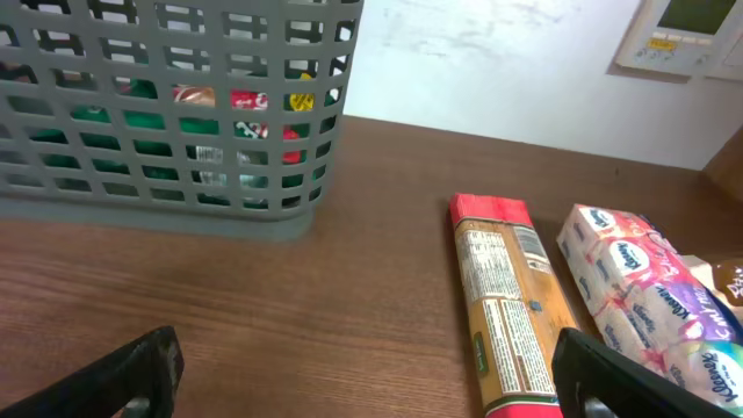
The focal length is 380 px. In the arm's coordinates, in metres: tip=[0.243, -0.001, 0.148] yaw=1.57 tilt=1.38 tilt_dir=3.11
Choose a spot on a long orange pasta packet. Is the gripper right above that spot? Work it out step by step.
Long orange pasta packet: at (504, 303)
Going straight down, the gripper lands: below the picture
Error right in the picture ≈ 0.120 m
Error up in the picture ≈ 0.132 m
Picture right, in the arm's axes = (cos(yaw), sin(yaw)) = (cos(1.57), sin(1.57)) = (0.001, 1.000)
Picture up, in the arm's axes = (-sin(yaw), cos(yaw)) = (-1.000, 0.001)
Move = error right * picture right + error up * picture up = 0.120 * (0.001, 1.000) + 0.132 * (-1.000, 0.001) = (-0.132, 0.120) m
Goal = tip + move = (0.243, -0.001) + (-0.132, 0.120) = (0.111, 0.119) m
Length of the move = sqrt((-0.132)^2 + 0.120^2) = 0.178 m
Lined up (within 0.02 m)? 0.178 >= 0.02, so no
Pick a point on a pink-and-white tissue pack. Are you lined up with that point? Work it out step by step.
Pink-and-white tissue pack: at (650, 303)
Going straight down, the gripper lands: below the picture
Error right in the picture ≈ 0.224 m
Error up in the picture ≈ 0.127 m
Picture right, in the arm's axes = (cos(yaw), sin(yaw)) = (cos(1.57), sin(1.57)) = (0.001, 1.000)
Picture up, in the arm's axes = (-sin(yaw), cos(yaw)) = (-1.000, 0.001)
Move = error right * picture right + error up * picture up = 0.224 * (0.001, 1.000) + 0.127 * (-1.000, 0.001) = (-0.127, 0.224) m
Goal = tip + move = (0.243, -0.001) + (-0.127, 0.224) = (0.116, 0.223) m
Length of the move = sqrt((-0.127)^2 + 0.224^2) = 0.257 m
Lined up (within 0.02 m)? 0.257 >= 0.02, so no
